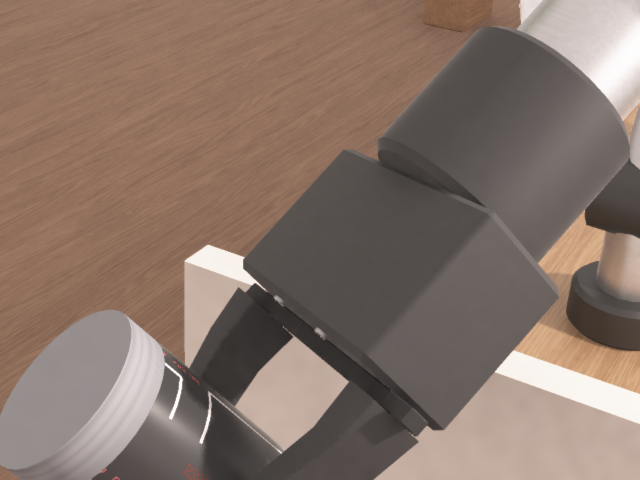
true distance point (272, 270) to point (73, 108) (cm) ... 272
farther from lens, point (28, 321) or point (272, 270) ... point (28, 321)
point (543, 119) distance from viewpoint (cm) ... 36
less depth (point (48, 257) vs point (306, 287)) ... point (306, 287)
point (116, 350) camera distance (cm) ... 34
point (73, 108) z distance from camera (cm) ... 301
